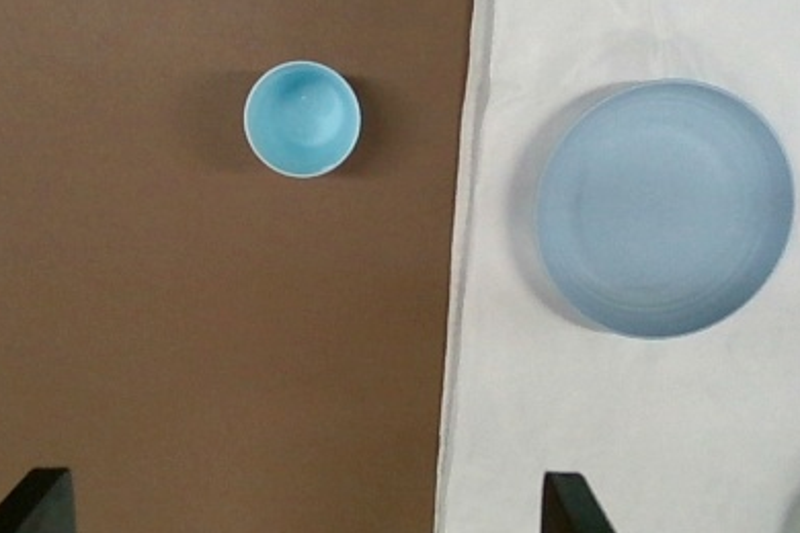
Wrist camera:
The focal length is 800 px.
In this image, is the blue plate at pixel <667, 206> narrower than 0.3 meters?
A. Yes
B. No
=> A. Yes
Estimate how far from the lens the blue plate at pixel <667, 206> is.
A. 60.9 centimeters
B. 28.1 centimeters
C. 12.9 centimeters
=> A. 60.9 centimeters
